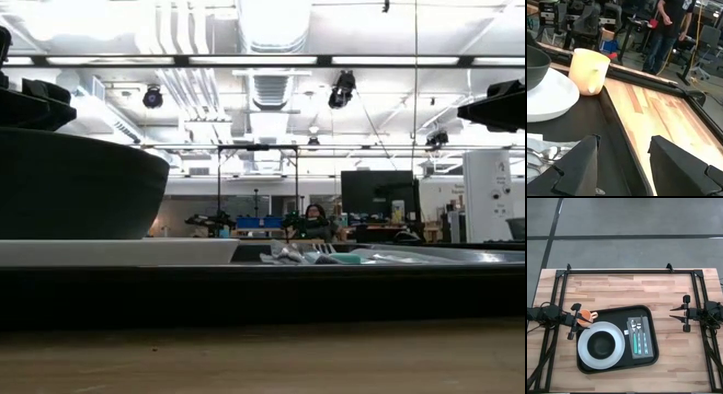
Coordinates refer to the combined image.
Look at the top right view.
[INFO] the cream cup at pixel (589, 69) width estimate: 8.5 centimetres
